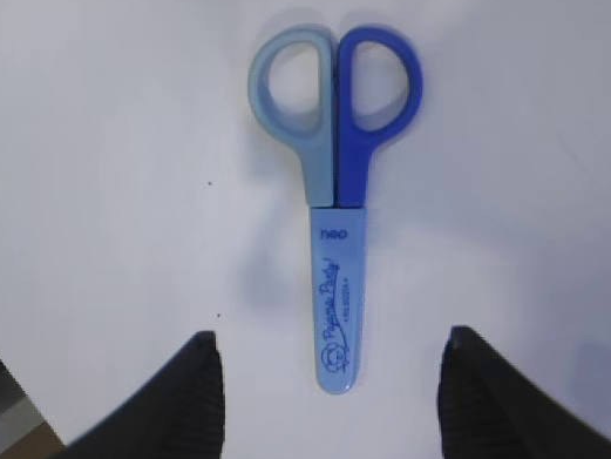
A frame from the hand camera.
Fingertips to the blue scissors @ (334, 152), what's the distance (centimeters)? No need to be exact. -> approx. 8cm
